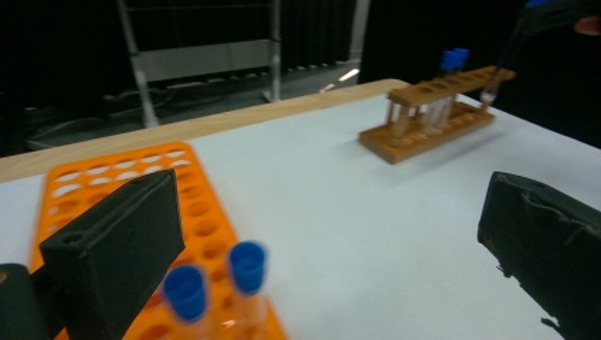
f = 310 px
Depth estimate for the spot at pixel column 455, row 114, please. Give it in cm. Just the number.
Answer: 49.6
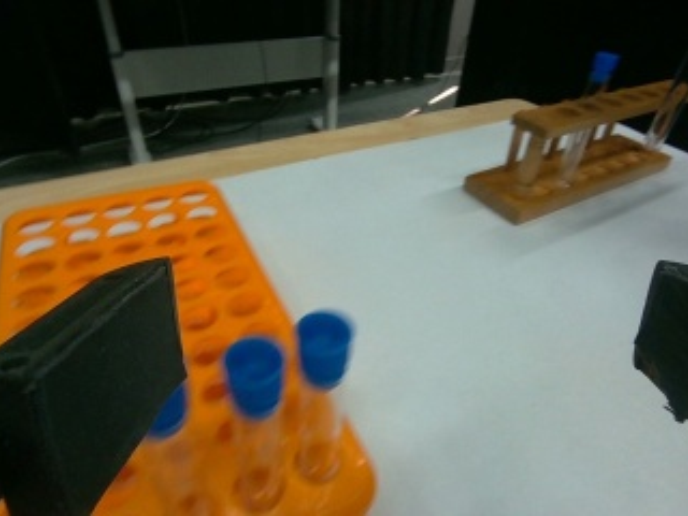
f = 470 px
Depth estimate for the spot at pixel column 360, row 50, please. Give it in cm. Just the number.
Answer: 239.7
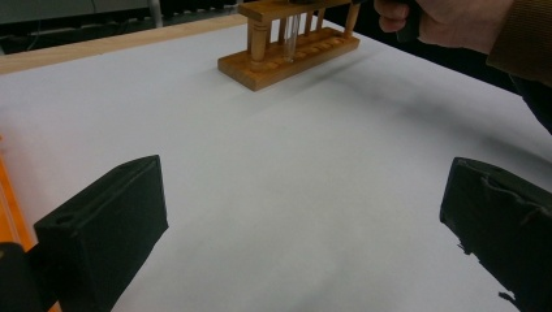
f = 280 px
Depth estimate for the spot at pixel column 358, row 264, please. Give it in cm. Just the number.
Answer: 18.6
